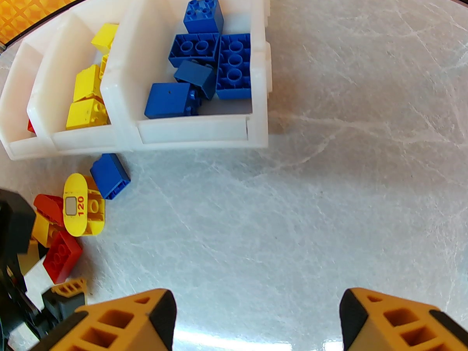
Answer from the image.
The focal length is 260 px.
Question: Is the blue brick sitting left or right of the fingertips?
Answer: Left

Question: After going 0.18 metres forward, am I still short of the blue brick? Reply YES or NO.
Answer: NO

